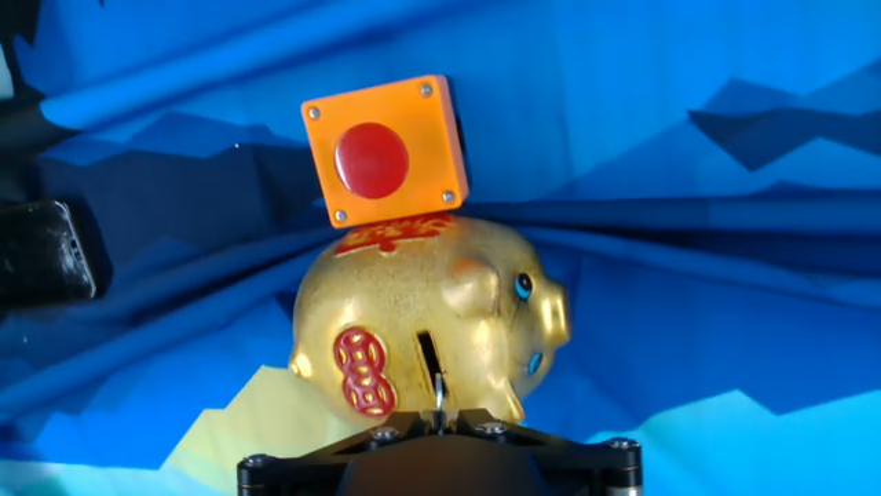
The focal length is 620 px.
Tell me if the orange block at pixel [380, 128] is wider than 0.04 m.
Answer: yes
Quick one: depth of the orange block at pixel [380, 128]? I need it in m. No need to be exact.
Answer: 0.32 m
